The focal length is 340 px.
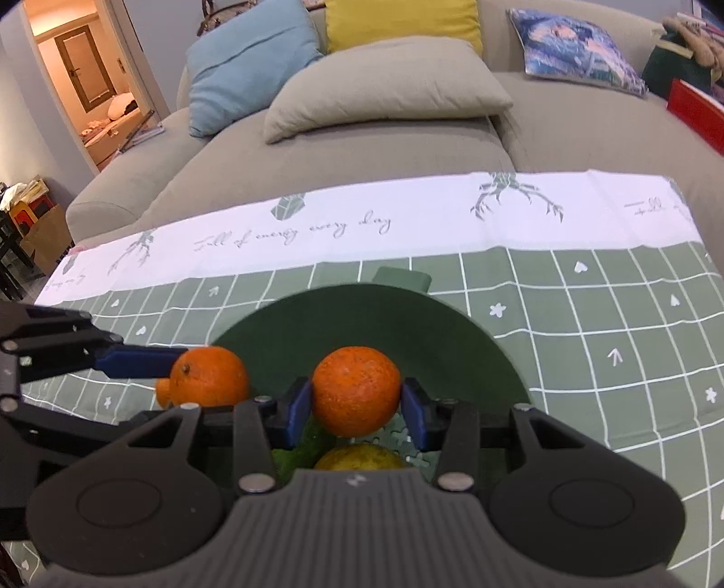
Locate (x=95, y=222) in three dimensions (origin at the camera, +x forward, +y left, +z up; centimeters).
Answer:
(61.3, 62.8, 19.7)

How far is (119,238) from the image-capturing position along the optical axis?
54.7 centimetres

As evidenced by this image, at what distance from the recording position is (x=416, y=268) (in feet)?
0.992

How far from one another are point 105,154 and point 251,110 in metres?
2.684

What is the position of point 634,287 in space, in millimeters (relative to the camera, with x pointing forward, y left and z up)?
(230, -248, 15)

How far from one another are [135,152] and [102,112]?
170.30 inches

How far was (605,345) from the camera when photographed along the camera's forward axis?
0.208 metres

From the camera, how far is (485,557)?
0.118ft

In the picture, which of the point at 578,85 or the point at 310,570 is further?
the point at 578,85

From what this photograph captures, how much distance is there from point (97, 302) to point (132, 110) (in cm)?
408.7

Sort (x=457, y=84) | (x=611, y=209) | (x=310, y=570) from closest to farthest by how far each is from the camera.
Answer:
(x=310, y=570) < (x=611, y=209) < (x=457, y=84)

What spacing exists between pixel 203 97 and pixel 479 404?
3.324 ft

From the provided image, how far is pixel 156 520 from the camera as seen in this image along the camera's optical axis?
0.130ft

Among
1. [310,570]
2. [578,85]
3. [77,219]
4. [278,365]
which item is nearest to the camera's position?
[310,570]

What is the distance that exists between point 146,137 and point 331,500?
3.488 ft

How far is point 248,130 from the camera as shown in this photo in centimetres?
68.0

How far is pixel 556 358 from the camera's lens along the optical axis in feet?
0.705

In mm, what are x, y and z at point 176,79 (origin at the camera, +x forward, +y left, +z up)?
(1061, 784, 973)

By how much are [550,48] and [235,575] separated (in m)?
0.925

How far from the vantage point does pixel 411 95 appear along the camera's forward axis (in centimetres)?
45.9

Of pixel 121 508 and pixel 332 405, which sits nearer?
pixel 121 508

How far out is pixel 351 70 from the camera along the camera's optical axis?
518 mm

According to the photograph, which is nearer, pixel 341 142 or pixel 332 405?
pixel 332 405
